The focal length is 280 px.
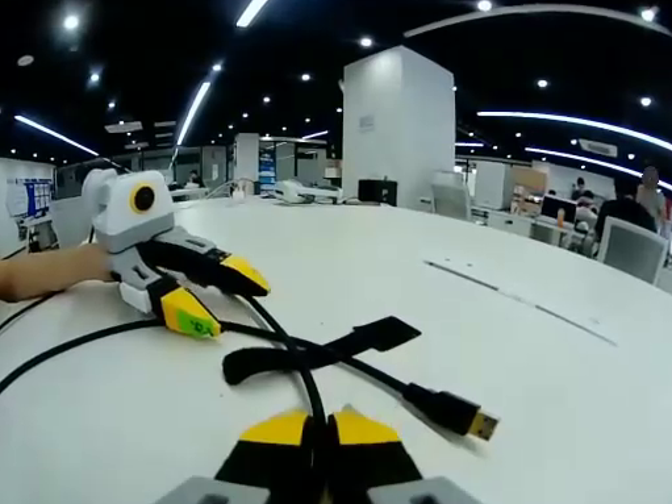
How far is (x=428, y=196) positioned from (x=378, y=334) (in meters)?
2.958

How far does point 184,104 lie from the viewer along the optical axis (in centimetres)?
396.1

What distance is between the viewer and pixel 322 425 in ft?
0.349

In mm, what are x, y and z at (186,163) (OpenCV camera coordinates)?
(-3231, -2016, 5245)

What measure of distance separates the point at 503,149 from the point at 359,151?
4.016 meters

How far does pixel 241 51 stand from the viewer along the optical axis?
2.734 m

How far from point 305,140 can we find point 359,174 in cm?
331.5

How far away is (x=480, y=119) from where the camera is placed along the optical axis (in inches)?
170.51

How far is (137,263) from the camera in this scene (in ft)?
0.592

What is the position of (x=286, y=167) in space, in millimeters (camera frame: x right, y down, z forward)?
(-1032, -1800, 5639)

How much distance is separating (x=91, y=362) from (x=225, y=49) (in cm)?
383.1

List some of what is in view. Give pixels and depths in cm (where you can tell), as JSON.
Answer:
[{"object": "white desk", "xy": [576, 378]}, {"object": "black Velcro strap", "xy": [359, 341], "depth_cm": 18.4}, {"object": "USB plug", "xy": [460, 415], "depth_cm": 10.2}, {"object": "cable", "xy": [311, 390]}, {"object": "broad white column", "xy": [395, 128], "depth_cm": 267.3}]

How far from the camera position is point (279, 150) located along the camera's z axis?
5.579m

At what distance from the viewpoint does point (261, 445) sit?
0.218 feet

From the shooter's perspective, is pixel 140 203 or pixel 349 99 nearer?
pixel 140 203

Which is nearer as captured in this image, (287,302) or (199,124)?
(287,302)

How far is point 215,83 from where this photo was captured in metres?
3.484
